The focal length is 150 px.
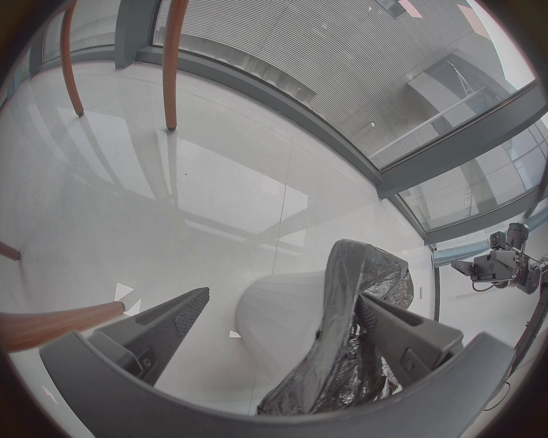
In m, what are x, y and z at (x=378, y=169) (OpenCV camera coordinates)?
(0.640, -0.307, 0.757)

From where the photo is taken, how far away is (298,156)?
50.1 centimetres

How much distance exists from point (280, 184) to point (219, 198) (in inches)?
7.07

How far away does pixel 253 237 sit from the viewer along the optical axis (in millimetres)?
318

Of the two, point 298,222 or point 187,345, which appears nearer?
point 187,345

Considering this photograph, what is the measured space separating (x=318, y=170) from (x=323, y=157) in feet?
0.362

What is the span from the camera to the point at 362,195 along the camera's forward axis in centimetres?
66.0

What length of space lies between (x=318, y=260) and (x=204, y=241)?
0.304 meters

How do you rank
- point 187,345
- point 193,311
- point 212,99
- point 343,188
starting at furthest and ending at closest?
1. point 343,188
2. point 212,99
3. point 187,345
4. point 193,311

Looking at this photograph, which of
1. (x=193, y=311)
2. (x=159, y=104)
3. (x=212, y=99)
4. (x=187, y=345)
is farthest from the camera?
(x=212, y=99)

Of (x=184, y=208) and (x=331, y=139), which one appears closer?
(x=184, y=208)

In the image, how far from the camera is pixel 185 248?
9.43 inches

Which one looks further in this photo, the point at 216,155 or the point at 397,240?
the point at 397,240

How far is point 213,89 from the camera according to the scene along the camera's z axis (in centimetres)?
38.9

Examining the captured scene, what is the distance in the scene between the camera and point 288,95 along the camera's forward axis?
1.708 ft

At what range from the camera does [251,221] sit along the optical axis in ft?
1.074

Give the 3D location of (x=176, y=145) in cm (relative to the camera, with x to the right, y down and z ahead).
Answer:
(-22.3, -17.1, 27.8)

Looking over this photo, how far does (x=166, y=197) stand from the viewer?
0.800 feet

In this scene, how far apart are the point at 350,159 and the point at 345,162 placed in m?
0.045

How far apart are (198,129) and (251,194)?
0.228m

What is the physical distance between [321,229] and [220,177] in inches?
12.60

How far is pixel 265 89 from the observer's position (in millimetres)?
461

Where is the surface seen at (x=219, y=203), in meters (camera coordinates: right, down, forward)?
(-0.115, -0.035, 0.299)
